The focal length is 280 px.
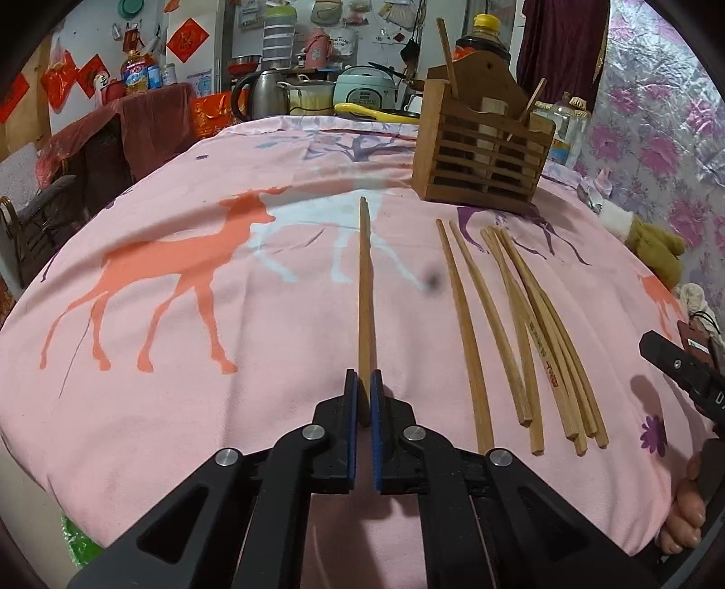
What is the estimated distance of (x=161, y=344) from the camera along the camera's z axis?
126 millimetres

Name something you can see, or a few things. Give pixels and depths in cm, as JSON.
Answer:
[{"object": "slatted wooden holder", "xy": [482, 158], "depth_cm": 24.7}, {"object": "pink deer-print cloth", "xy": [181, 317], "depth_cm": 14.1}]

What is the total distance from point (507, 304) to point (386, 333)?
3.82 inches

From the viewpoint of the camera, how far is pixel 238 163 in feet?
1.074

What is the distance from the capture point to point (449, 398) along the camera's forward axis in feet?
0.417

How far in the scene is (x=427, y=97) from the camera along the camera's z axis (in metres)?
0.228

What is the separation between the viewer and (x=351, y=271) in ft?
0.608

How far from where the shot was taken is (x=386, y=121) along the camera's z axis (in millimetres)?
632

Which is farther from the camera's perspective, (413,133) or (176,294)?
(413,133)

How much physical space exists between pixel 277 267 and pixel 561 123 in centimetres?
99.0

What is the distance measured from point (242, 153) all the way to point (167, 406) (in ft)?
1.334

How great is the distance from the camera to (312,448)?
0.073m

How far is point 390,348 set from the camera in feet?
0.477

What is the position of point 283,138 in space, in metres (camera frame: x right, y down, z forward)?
(-0.149, -0.316, 0.434)

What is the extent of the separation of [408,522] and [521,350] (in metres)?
0.119

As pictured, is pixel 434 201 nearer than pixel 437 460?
No

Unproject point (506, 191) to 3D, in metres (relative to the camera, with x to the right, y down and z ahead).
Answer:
(0.169, -0.139, 0.279)

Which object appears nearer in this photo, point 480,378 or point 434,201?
point 480,378
